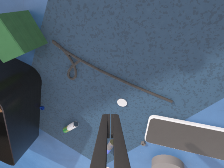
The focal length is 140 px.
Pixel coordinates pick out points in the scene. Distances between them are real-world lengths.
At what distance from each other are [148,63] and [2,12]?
24.8 centimetres

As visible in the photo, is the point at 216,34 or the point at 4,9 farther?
the point at 4,9

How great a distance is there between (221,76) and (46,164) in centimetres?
62.3

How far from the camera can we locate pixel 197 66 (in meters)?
0.186

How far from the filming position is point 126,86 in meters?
0.234

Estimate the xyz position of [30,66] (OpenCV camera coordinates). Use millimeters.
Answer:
(-160, -35, 267)

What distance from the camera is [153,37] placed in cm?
18.1

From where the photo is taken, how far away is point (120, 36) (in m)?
0.191

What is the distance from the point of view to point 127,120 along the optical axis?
280mm

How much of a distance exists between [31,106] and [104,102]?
0.522ft

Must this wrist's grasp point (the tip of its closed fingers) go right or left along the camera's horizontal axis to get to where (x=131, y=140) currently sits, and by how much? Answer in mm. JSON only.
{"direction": "right", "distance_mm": 47}

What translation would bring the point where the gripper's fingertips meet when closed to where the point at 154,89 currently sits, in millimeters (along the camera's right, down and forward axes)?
(71, -23, 88)

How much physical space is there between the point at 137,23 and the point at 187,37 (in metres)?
0.065

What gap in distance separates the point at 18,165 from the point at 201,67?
813 mm

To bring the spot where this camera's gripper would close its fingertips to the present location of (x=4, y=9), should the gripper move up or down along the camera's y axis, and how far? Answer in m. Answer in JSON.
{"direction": "up", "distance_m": 0.151}

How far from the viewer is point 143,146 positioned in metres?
0.309

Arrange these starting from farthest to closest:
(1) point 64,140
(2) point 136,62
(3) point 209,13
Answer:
(1) point 64,140
(2) point 136,62
(3) point 209,13

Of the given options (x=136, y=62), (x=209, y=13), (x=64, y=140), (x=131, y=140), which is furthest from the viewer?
(x=64, y=140)

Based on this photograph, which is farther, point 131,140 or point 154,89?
point 131,140

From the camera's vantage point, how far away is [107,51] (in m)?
0.209

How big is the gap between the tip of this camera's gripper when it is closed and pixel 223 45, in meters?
0.160

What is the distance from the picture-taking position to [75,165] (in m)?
0.464

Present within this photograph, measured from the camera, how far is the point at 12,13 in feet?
0.597

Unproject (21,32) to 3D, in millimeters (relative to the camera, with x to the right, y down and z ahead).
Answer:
(-126, -71, 189)

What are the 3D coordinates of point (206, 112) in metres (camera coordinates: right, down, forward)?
(0.153, 0.046, 0.220)

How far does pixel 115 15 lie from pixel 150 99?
14.4 centimetres
